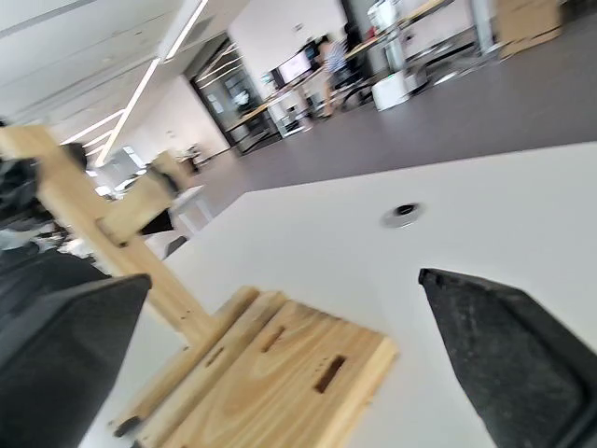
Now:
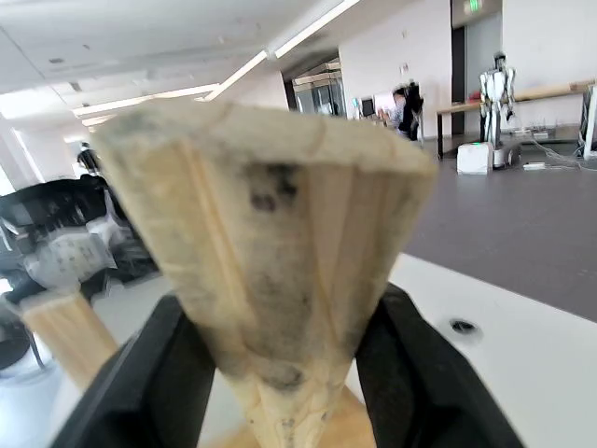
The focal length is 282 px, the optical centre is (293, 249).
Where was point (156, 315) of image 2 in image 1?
on the gripper
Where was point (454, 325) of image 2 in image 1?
[399, 212]
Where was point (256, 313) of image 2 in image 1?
moved
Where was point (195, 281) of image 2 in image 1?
moved
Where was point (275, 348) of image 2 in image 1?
moved
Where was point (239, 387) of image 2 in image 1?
moved
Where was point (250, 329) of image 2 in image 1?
moved
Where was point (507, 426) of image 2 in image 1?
on the gripper
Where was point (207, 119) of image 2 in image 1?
moved
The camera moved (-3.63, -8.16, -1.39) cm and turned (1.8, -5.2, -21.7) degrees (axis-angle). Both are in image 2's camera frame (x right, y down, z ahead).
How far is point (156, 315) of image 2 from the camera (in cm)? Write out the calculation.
Match in image 1: it moves with the camera, so can't triangulate
Estimated depth ≈ 6.5 cm
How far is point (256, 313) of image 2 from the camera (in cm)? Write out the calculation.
Match in image 1: it moved, so can't triangulate
Estimated depth ≈ 6.1 cm
